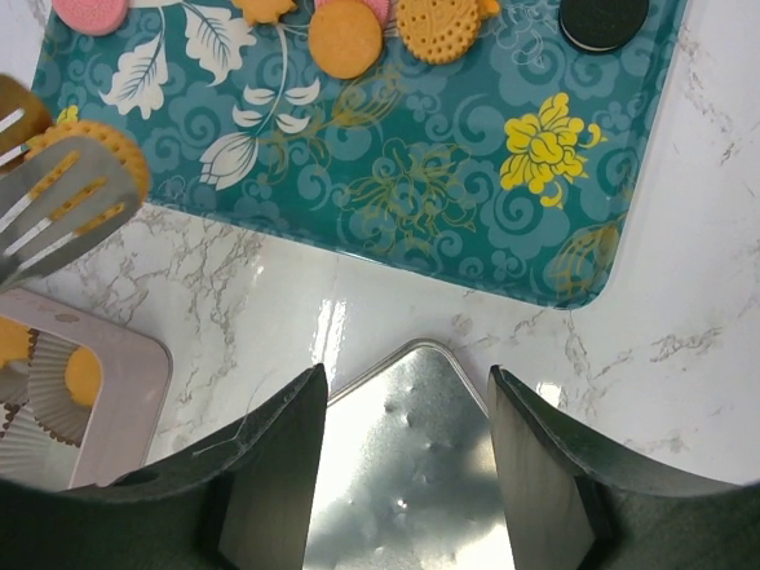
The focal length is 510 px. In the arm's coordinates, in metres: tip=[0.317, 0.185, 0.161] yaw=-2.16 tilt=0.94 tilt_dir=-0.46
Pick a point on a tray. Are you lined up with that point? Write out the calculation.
Tray: at (401, 167)
Spot straight below the gripper: (448, 361)
Error right in the image ≈ -0.026 m
Error up in the image ≈ 0.113 m
Image right, in the arm's axes = (cos(yaw), sin(yaw)) = (cos(-2.16), sin(-2.16)) = (-0.556, -0.831)
Image up, in the arm's axes = (-sin(yaw), cos(yaw)) = (0.831, -0.556)
Move = error right * image right + error up * image up = -0.026 * (-0.556, -0.831) + 0.113 * (0.831, -0.556) = (0.108, -0.041) m
New position = tip + move = (0.317, 0.185) + (0.108, -0.041) = (0.425, 0.144) m
Length of the move = sqrt(0.108^2 + (-0.041)^2) = 0.116 m
Lined up (within 0.02 m)? 0.116 >= 0.02, so no
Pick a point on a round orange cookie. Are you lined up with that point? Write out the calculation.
Round orange cookie: at (345, 31)
Spot straight below the gripper: (448, 361)
Error right in the image ≈ -0.054 m
Error up in the image ≈ 0.187 m
Image right, in the arm's axes = (cos(yaw), sin(yaw)) = (cos(-2.16), sin(-2.16)) = (-0.556, -0.831)
Image up, in the arm's axes = (-sin(yaw), cos(yaw)) = (0.831, -0.556)
Move = error right * image right + error up * image up = -0.054 * (-0.556, -0.831) + 0.187 * (0.831, -0.556) = (0.185, -0.059) m
New position = tip + move = (0.317, 0.185) + (0.185, -0.059) = (0.502, 0.126) m
Length of the move = sqrt(0.185^2 + (-0.059)^2) = 0.194 m
Lined up (within 0.02 m)? 0.194 >= 0.02, so no
